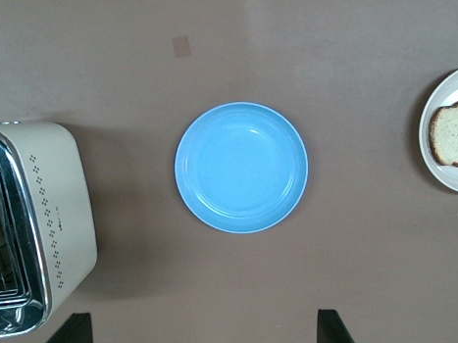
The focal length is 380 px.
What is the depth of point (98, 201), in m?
0.601
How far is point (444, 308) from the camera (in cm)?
63.3
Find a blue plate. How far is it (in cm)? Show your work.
Pixel: (241, 167)
Endpoints: (175, 168), (308, 168)
Span in the image = 308 - 175 = 133 px
Real span ≈ 20.1 cm
Depth = focal length * real span / span in the image = 380 * 20.1 / 133 = 57.4 cm
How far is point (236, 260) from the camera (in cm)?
61.8
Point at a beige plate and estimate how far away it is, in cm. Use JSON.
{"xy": [449, 171], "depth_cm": 58.3}
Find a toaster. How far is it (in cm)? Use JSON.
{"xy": [57, 201], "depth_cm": 48.0}
